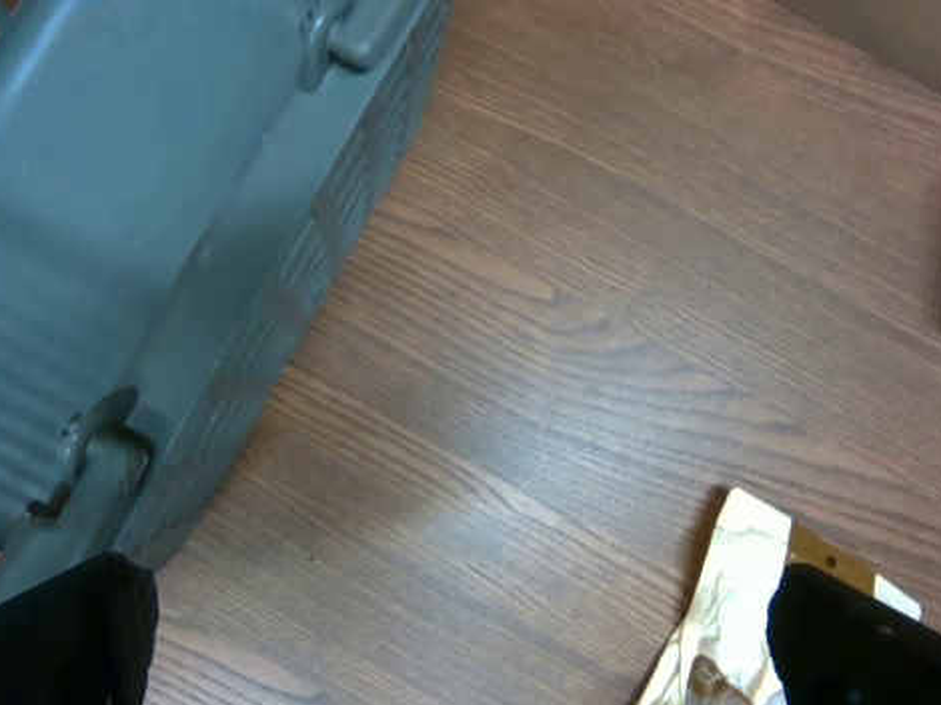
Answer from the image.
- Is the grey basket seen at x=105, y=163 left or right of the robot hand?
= left
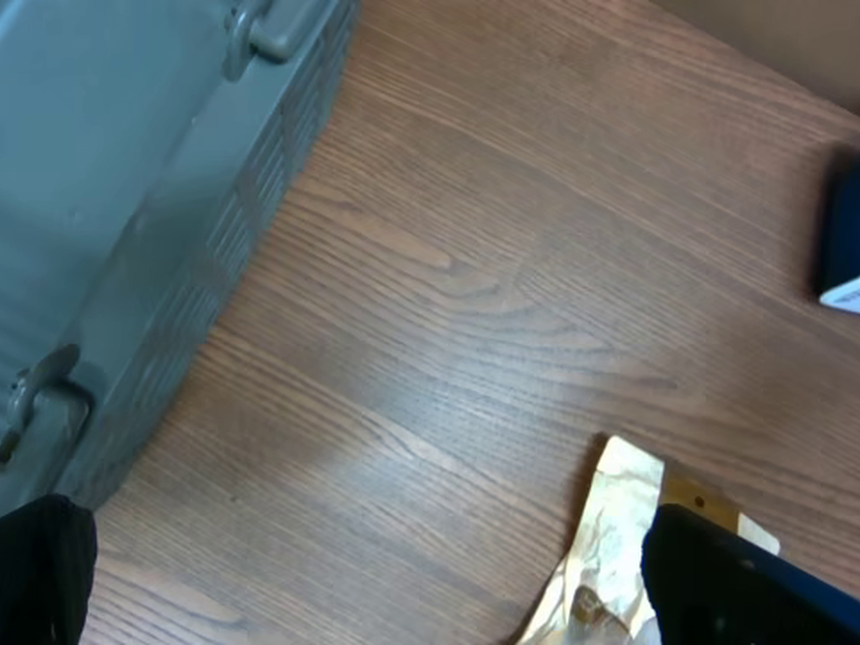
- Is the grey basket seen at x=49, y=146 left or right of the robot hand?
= left
